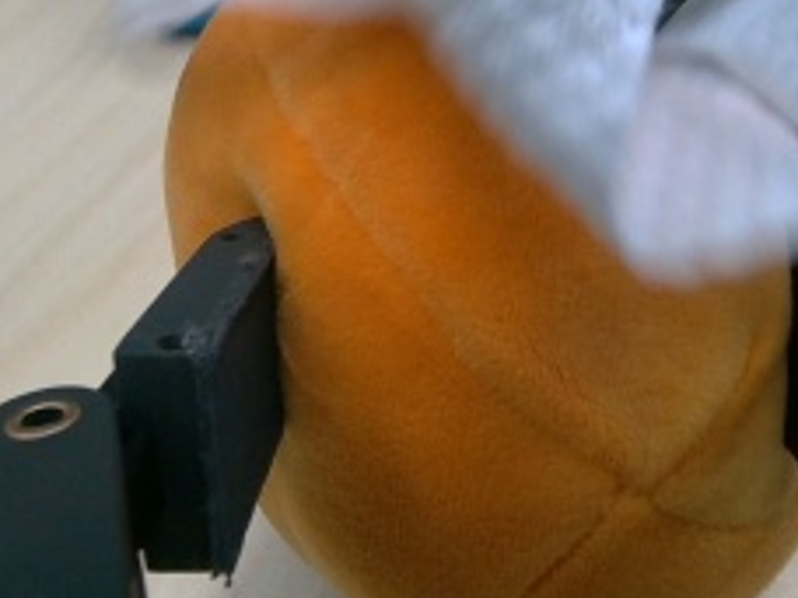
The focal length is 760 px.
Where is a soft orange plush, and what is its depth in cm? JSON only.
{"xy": [533, 480], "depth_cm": 7.6}
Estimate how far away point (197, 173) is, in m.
0.100
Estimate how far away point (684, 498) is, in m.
0.078
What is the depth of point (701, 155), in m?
0.090
